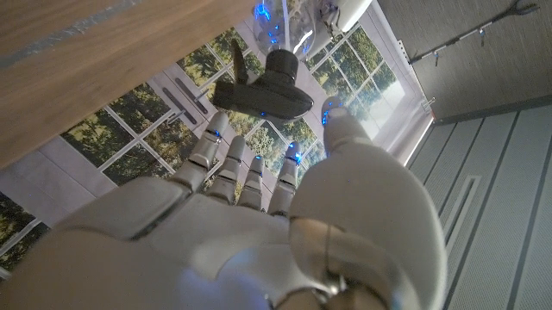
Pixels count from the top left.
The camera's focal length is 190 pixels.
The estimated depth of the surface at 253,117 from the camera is 66.3 cm.
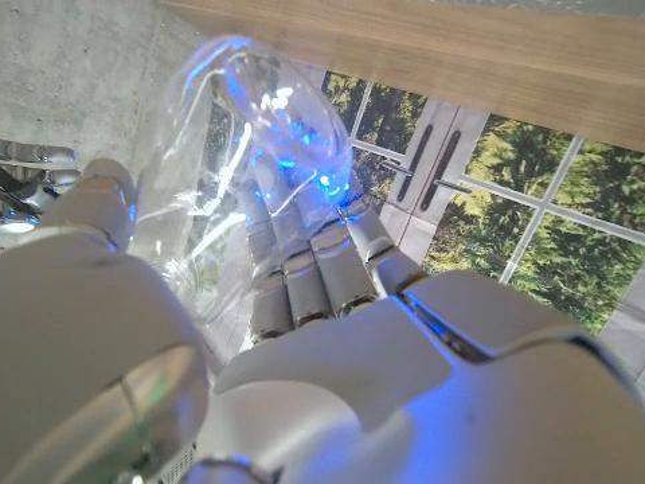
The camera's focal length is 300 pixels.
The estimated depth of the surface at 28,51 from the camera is 54.1 cm.
